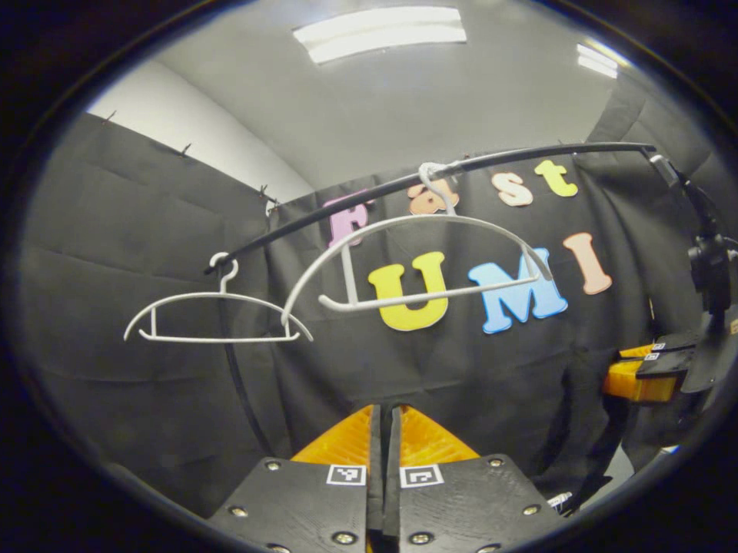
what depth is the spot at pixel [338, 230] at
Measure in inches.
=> about 45.4 inches
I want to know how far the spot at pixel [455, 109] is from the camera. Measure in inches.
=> about 63.1 inches
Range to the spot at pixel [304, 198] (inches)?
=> about 51.0 inches
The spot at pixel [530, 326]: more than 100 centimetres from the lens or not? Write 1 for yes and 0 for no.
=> 0
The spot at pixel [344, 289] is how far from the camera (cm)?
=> about 102.4 centimetres
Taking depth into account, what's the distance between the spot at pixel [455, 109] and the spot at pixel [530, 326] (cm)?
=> about 209.4 centimetres
